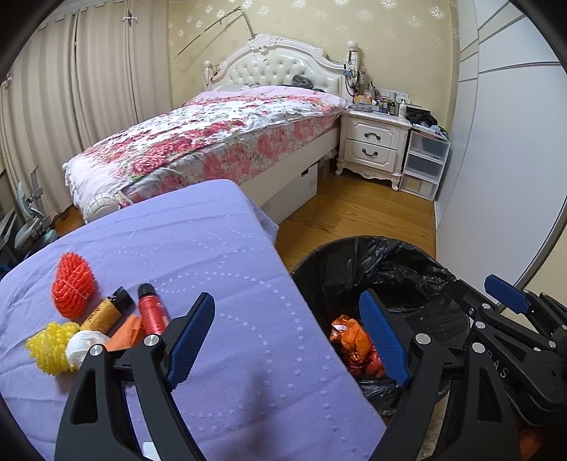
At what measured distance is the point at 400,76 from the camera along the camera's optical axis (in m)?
1.28

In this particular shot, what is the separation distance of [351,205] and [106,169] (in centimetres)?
136.9

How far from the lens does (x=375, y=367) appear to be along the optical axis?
0.27 m

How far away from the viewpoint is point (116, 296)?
15.6cm

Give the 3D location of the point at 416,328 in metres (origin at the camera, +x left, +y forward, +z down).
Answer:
(-0.209, 0.283, 0.145)

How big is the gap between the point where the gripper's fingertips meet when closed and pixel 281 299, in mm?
51

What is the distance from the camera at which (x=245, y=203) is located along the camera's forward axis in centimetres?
29.5

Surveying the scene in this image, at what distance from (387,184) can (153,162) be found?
1.69 metres

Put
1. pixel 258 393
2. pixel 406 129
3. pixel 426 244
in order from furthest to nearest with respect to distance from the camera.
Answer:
1. pixel 406 129
2. pixel 426 244
3. pixel 258 393

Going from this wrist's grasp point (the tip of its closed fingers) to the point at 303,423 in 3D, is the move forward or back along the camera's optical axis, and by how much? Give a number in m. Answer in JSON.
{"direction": "back", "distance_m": 0.028}

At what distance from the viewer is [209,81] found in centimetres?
213.3

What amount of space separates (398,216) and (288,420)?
1447 mm

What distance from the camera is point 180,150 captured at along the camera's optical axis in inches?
22.19

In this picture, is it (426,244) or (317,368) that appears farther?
(426,244)

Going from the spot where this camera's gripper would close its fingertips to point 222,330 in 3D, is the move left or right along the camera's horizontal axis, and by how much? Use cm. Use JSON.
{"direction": "left", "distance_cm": 5.1}

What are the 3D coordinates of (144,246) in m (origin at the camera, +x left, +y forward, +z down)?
(0.181, 0.234, 0.010)

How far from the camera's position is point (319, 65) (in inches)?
59.70

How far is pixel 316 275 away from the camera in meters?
0.33

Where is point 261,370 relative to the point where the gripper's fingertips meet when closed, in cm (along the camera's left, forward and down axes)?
(1.7, 0.3, 5.8)

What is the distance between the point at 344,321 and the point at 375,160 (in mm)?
1505

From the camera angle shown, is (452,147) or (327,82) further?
(327,82)

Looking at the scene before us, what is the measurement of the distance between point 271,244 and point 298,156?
1.02m

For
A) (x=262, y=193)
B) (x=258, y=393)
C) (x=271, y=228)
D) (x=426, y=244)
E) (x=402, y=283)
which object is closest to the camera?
(x=258, y=393)

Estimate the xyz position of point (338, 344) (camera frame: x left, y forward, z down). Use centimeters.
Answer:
(-8.1, 30.3, 16.4)

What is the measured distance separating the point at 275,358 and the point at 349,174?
1845 mm

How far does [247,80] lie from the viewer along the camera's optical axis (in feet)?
6.25

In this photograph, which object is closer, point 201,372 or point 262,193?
point 201,372
